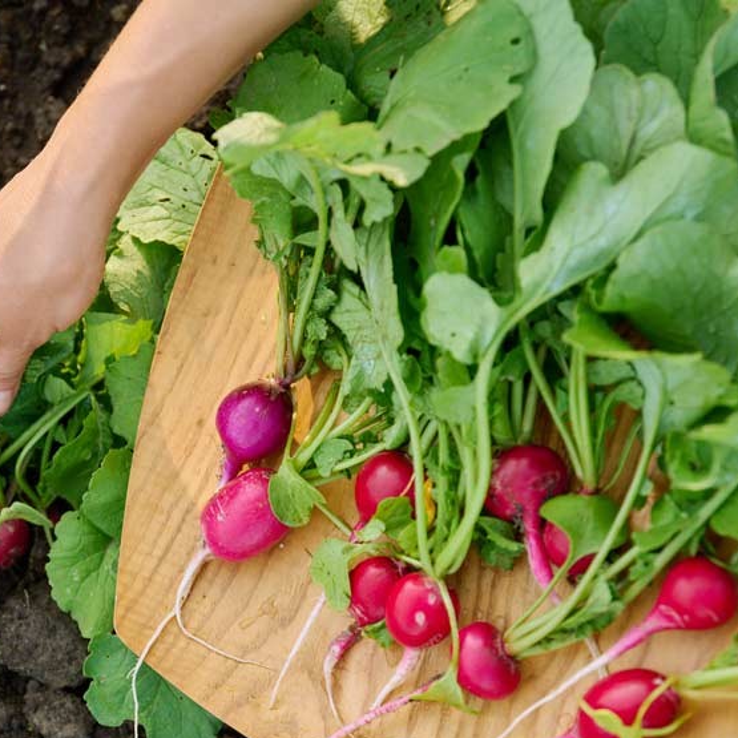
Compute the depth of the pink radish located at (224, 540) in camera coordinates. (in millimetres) 630 millimeters
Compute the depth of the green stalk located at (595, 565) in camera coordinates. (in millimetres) 566 millimeters
